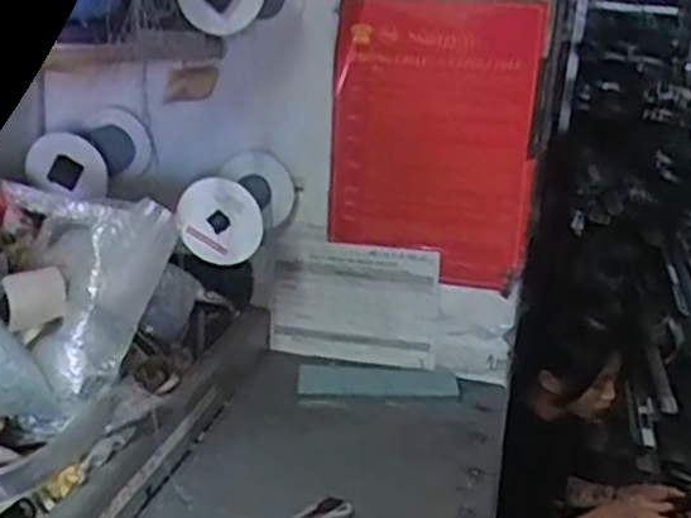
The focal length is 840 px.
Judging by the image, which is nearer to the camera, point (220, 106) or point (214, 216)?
point (214, 216)

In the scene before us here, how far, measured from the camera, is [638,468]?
7.107 feet

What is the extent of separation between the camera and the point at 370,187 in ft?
4.111

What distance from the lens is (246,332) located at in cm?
140.4

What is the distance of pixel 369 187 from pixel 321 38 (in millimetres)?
228

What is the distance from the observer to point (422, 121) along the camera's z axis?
1.179 meters

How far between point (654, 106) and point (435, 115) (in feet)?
2.146

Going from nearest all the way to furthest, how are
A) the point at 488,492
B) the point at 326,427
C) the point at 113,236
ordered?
the point at 113,236 < the point at 488,492 < the point at 326,427

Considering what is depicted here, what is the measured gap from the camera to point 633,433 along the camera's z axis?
6.876 ft

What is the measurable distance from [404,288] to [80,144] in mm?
527

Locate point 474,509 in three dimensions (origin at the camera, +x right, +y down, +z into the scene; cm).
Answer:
(16.2, 31.6, 106.3)

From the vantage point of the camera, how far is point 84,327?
89.9 cm

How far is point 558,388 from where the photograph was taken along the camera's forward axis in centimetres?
160.1

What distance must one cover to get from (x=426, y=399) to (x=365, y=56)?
0.520 meters

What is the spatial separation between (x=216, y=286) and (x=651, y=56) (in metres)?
0.904

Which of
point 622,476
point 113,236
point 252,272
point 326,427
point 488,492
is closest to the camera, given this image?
point 113,236

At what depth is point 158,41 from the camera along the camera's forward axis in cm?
105.5

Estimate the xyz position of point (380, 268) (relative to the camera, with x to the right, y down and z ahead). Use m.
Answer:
(0.055, 0.015, 1.308)

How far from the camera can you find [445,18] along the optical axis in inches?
42.32

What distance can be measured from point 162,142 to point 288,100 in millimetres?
215

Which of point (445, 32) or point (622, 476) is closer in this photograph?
point (445, 32)

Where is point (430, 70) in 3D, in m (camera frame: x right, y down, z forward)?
(0.113, -0.253, 1.130)
